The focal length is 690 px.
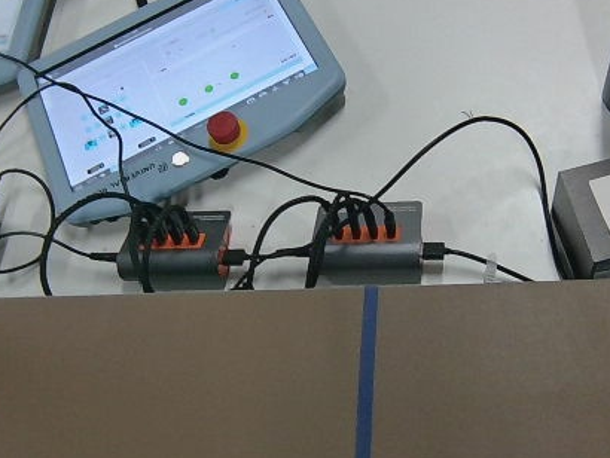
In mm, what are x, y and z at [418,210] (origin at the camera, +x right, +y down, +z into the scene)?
(97, -16, 582)

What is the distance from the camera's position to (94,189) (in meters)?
0.662

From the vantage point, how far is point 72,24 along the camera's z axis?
2.659 feet

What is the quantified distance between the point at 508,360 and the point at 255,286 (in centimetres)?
25.1

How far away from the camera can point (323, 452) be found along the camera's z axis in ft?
1.420

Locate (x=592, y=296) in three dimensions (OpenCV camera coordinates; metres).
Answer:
(0.187, 0.044, 0.433)

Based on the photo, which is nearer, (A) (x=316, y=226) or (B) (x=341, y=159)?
(A) (x=316, y=226)

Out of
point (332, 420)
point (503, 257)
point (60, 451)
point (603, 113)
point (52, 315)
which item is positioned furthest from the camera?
point (603, 113)

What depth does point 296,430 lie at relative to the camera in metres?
0.443

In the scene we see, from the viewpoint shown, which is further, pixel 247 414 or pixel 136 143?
pixel 136 143

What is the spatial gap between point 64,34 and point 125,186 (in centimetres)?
25.9

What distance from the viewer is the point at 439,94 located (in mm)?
654

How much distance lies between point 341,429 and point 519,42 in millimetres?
425

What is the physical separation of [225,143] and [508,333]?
1.069ft

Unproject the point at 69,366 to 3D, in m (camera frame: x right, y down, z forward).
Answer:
(-0.167, 0.098, 0.504)

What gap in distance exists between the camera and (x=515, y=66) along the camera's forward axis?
64.9 centimetres

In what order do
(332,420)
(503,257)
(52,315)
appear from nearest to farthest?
1. (332,420)
2. (52,315)
3. (503,257)

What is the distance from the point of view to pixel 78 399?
1.610ft

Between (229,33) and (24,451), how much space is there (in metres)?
0.431

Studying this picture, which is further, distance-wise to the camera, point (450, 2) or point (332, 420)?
point (450, 2)

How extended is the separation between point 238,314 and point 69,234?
0.853 feet

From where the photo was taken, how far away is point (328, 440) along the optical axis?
436 millimetres

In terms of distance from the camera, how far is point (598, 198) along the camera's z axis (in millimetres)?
498
